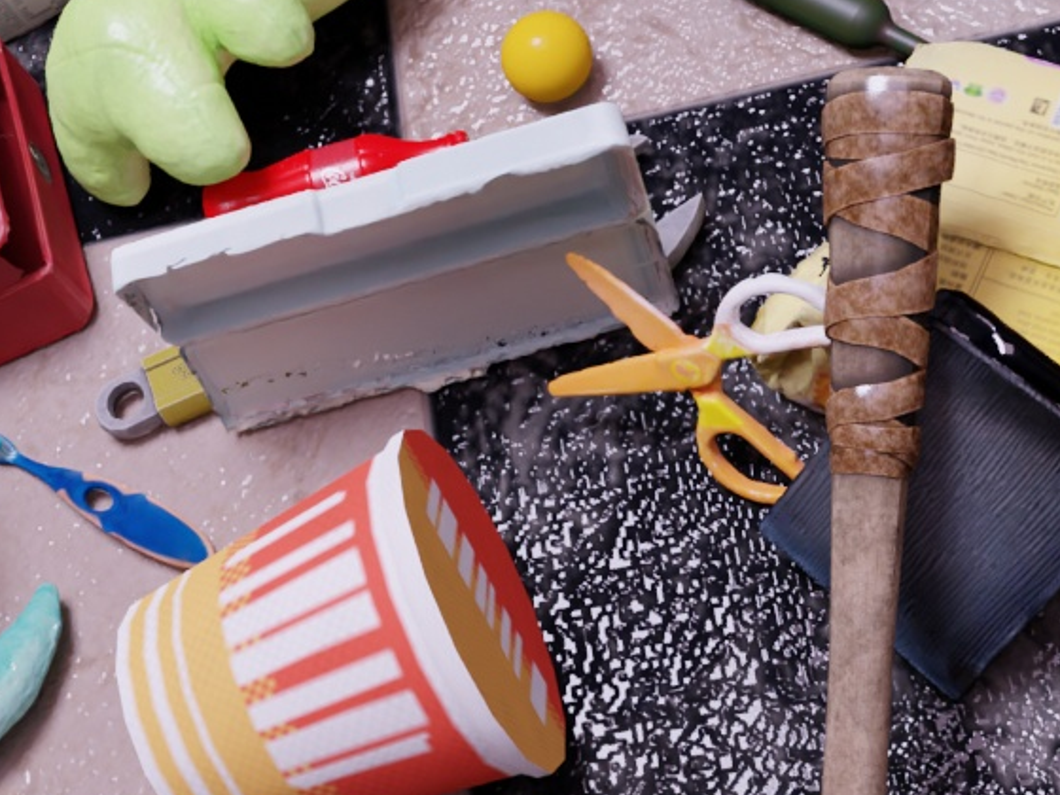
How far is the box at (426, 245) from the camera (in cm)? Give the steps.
Endpoints: (116, 299), (637, 141)
Actual span ≈ 21.1 cm
Span in pixels = √((637 - 116)² + (299 - 141)²) = 544 px
Focal length ≈ 1740 px
Depth = focal length × actual span / span in pixels = 1740 × 21.1 / 544 = 67.5 cm
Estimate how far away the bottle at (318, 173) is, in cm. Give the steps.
Endpoints: (202, 204), (462, 130)
Actual span ≈ 11.9 cm
Span in pixels = √((462 - 202)² + (204 - 130)²) = 270 px
Depth = focal length × actual span / span in pixels = 1740 × 11.9 / 270 = 76.7 cm
